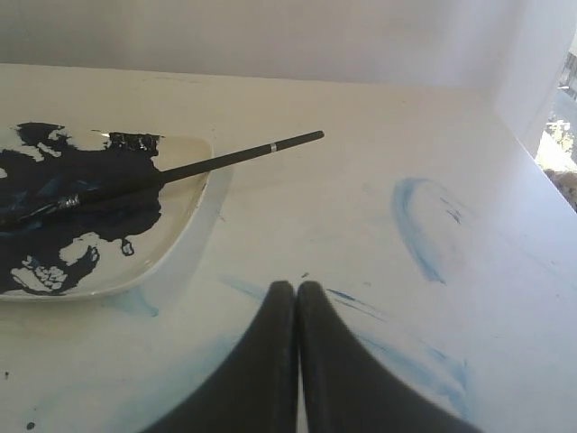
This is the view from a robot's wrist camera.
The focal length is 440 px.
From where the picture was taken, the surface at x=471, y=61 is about 75.0cm away.
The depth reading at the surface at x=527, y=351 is 30.1cm.
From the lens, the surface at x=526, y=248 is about 39.0cm away.
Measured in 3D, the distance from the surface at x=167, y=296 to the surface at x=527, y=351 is 25.4cm.
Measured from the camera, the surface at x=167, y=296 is 33.1cm away.
